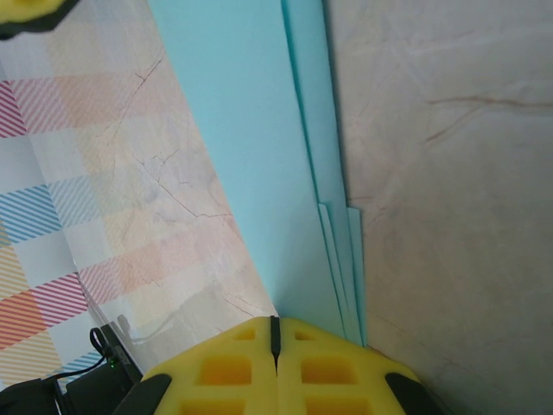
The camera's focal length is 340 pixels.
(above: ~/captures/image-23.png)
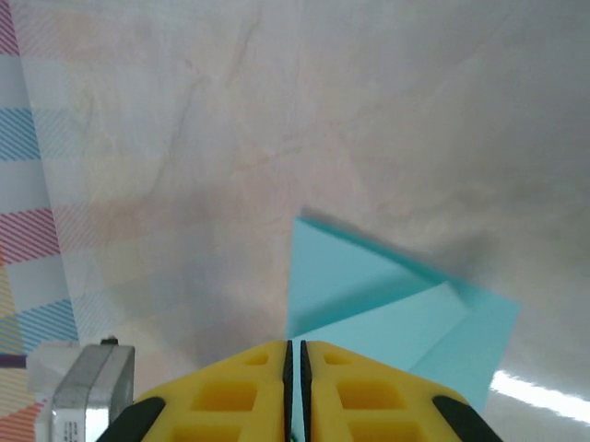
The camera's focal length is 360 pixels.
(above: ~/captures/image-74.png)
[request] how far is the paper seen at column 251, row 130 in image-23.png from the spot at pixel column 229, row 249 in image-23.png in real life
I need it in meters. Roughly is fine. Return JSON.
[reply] {"estimate_m": 0.05}
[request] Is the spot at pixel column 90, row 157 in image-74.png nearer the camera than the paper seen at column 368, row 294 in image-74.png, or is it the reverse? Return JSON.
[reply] {"estimate": "paper seen at column 368, row 294 in image-74.png"}
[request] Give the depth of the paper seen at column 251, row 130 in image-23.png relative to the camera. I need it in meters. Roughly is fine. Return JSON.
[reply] {"estimate_m": 0.08}
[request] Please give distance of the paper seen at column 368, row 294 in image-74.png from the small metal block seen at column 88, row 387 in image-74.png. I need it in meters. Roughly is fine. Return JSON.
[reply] {"estimate_m": 0.13}
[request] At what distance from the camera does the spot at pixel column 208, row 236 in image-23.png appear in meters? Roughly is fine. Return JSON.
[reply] {"estimate_m": 0.12}
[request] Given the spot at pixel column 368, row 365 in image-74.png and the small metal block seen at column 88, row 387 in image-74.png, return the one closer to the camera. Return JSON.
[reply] {"estimate": "spot at pixel column 368, row 365 in image-74.png"}
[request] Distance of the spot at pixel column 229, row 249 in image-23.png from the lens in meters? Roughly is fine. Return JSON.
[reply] {"estimate_m": 0.11}
